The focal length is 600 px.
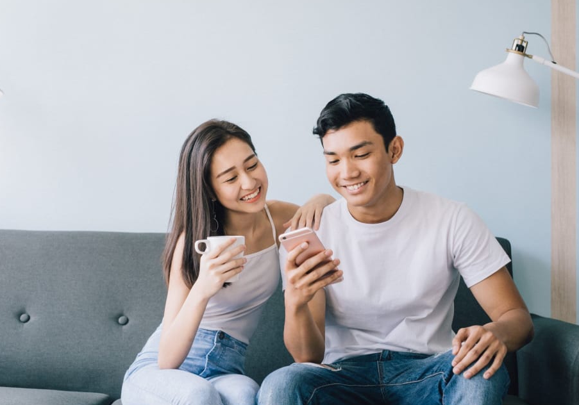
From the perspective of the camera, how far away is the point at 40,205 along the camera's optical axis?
8.01ft

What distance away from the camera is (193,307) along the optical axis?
1573 mm

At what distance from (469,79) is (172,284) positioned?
1.36 metres

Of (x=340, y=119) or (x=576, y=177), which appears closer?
(x=340, y=119)

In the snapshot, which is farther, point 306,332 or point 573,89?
point 573,89

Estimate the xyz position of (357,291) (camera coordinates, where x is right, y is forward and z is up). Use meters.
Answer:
(0.19, 1.67, -0.25)

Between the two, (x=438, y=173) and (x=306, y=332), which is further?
(x=438, y=173)

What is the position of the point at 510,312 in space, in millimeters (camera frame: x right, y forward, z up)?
(575, 1571, -286)

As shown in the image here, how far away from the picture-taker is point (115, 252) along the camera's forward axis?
215cm

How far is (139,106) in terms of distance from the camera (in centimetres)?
240

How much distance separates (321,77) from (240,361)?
115 centimetres

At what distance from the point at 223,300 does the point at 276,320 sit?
1.26 ft

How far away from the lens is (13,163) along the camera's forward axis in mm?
2449

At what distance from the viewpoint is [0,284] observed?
2.14 metres

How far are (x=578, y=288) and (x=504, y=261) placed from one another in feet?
2.85

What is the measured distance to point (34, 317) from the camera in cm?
212

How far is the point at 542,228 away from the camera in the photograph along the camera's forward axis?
2293mm

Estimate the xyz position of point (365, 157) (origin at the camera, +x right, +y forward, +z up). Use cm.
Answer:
(20, 163, 12)

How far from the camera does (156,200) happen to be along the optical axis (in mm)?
2403

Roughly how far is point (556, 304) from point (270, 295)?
115cm

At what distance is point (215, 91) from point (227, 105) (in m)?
0.07
